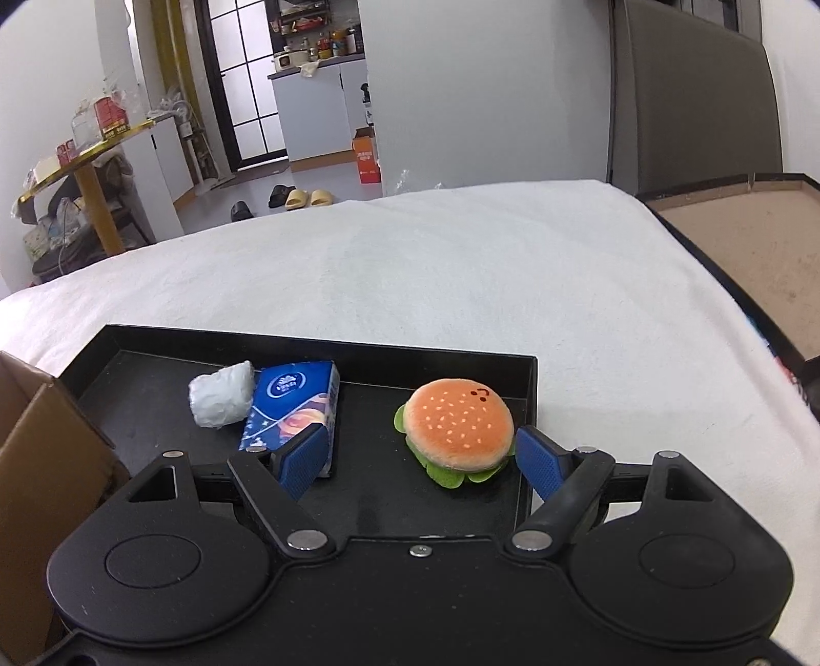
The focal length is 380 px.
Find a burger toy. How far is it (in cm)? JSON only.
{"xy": [456, 424], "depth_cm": 17.4}
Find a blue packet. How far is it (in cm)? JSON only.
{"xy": [294, 396], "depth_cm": 21.1}
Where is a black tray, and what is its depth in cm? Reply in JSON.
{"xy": [129, 380], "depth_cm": 27.6}
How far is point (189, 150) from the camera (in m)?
2.329
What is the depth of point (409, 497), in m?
0.176
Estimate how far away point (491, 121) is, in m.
1.208
